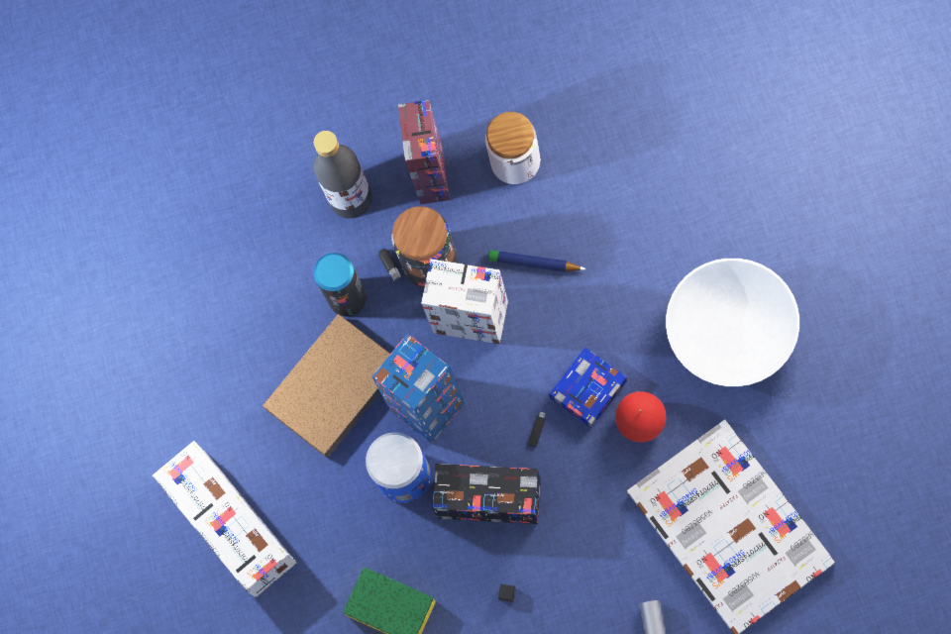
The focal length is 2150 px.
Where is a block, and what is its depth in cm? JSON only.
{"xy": [506, 592], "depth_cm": 280.7}
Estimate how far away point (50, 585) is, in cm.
288.1
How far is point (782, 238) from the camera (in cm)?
292.1
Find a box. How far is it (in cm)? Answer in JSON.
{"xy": [423, 152], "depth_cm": 280.2}
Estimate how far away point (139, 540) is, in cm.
288.7
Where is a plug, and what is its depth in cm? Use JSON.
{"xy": [389, 264], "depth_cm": 294.5}
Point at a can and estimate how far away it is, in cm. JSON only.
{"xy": [398, 467], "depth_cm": 277.0}
